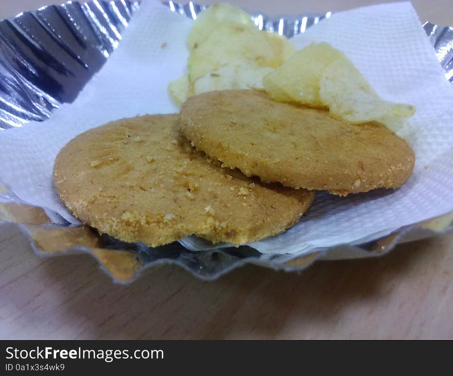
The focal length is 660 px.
lens-to-wavy potato chip at (332, 87) distance:
19.2 cm
object length the golden brown cookie at (167, 187):
6.2 cm
the golden brown cookie at (167, 187) distance from viewpoint:
16.3 cm
the golden brown cookie at (167, 187) distance from the wavy potato chip at (332, 87):
6.2 cm
